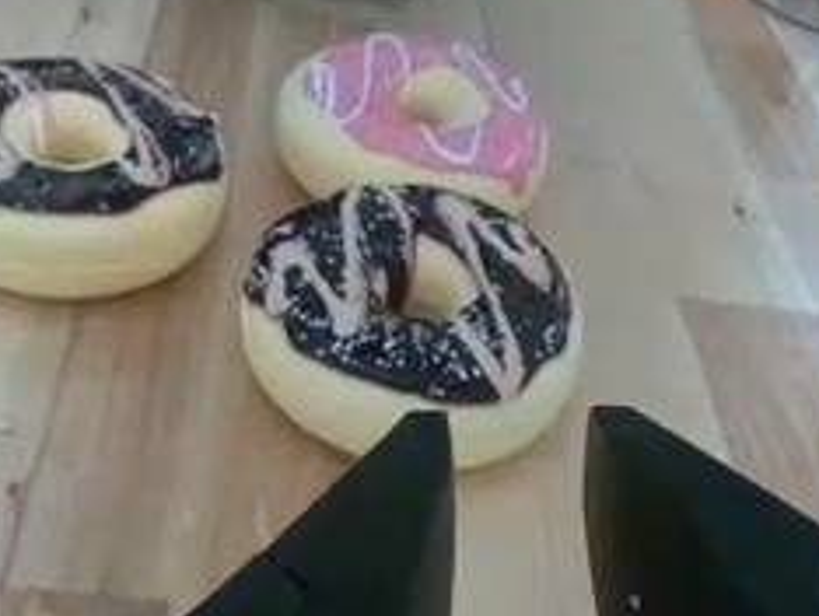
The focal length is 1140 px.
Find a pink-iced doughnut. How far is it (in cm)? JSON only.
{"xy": [411, 124], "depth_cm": 32.9}
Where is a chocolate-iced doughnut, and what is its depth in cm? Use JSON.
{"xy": [411, 309], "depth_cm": 27.9}
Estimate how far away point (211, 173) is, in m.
0.294
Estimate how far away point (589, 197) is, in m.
0.369
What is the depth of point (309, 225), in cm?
27.8
